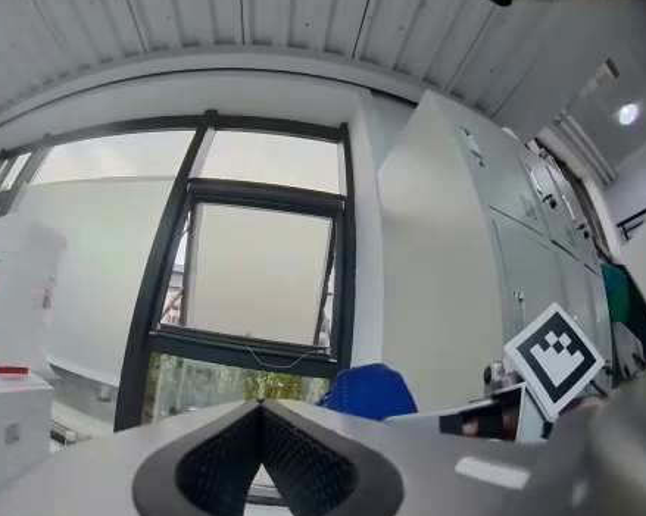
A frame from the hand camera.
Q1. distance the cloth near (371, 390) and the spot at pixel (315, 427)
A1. They're about 154 mm apart.

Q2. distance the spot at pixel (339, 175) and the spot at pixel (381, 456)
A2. They're about 1551 mm apart.

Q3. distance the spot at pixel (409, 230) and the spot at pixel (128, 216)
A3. They're about 1399 mm apart.

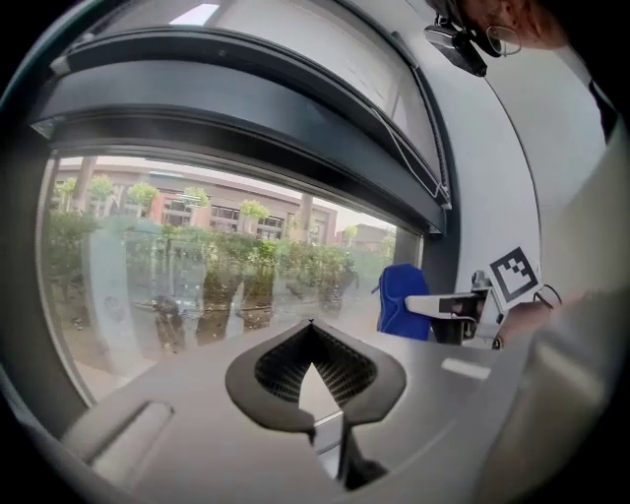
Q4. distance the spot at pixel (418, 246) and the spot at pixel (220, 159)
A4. They're about 551 mm apart.

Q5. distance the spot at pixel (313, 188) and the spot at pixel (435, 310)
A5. They're about 251 mm apart.

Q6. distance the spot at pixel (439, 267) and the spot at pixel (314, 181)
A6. They're about 457 mm apart.

